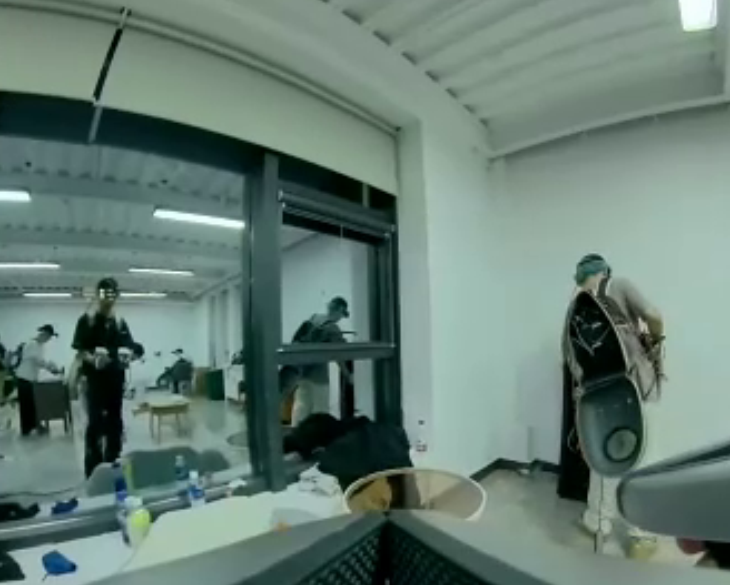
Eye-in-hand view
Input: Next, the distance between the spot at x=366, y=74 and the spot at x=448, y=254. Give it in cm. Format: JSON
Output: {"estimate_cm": 118.9}
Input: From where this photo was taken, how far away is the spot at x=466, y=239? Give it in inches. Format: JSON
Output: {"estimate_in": 91.1}
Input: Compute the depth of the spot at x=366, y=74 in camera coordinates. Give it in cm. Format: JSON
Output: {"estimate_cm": 178.9}
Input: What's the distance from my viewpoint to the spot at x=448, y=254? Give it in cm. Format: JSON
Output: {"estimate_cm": 215.0}
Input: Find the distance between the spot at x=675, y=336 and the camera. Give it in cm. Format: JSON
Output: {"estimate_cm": 169.2}
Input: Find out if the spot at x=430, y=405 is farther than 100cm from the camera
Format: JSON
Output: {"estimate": true}
